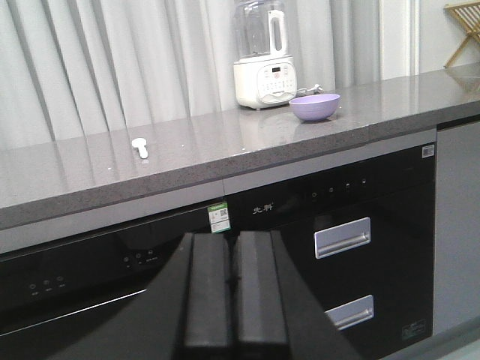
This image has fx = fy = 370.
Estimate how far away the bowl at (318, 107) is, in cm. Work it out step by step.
True size ~ 11.8 cm
Opposite edges: (292, 110), (337, 105)
Size in the image = sqrt((337 - 292)**2 + (110 - 105)**2) = 45 px
Distance from the camera = focal length * true size / size in the image = 370 * 11.8 / 45 = 97.0 cm
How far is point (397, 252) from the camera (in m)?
1.038
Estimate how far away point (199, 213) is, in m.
0.811
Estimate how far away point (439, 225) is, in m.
1.063
